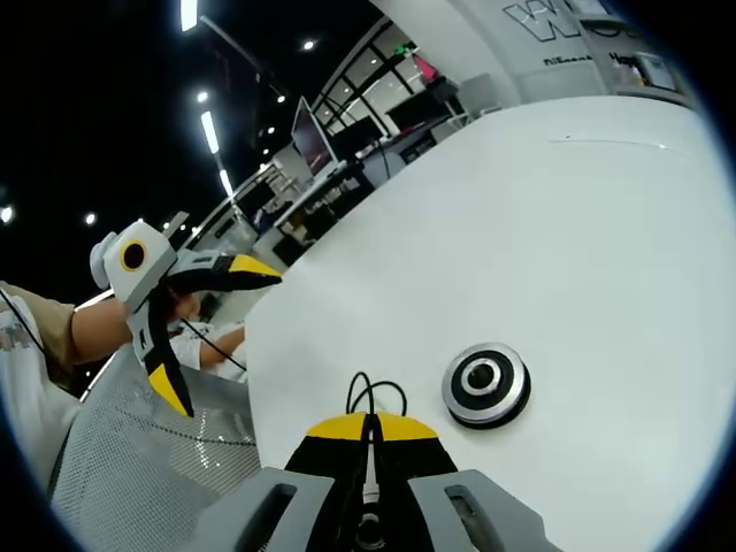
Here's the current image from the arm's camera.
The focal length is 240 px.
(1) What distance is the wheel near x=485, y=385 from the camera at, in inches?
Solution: 3.8 inches
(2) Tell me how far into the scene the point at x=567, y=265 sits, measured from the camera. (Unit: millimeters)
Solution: 127 millimeters
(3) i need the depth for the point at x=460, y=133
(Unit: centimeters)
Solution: 61.5 centimeters
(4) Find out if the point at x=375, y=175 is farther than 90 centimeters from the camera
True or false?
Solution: true
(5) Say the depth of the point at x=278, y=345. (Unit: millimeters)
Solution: 294 millimeters
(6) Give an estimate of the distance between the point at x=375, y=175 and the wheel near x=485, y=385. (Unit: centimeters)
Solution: 184.1 centimeters
